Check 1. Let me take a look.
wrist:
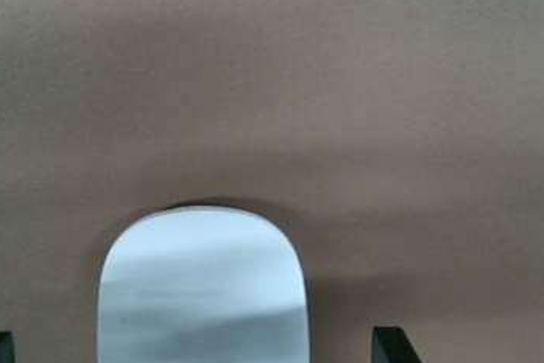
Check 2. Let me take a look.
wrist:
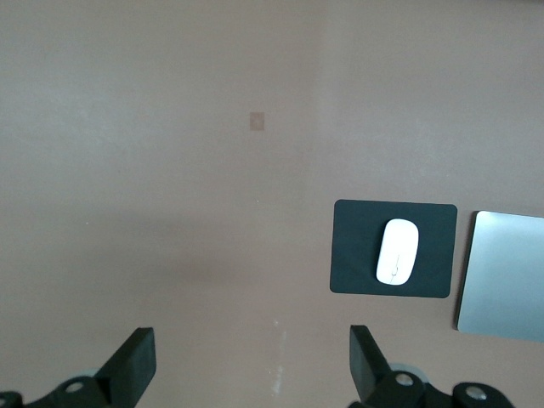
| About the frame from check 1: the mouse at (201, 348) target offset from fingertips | right: 0.1 cm / down: 0.4 cm / forward: 0.3 cm |
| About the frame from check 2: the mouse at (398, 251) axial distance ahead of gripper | 38.5 cm |
